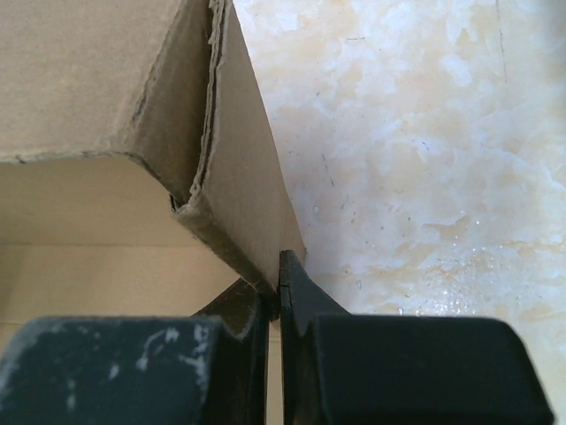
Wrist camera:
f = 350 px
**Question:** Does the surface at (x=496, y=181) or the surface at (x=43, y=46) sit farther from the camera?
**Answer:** surface at (x=496, y=181)

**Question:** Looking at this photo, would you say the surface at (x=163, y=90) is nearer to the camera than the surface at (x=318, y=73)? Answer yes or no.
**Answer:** yes

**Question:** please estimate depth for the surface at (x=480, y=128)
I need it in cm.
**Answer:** 22

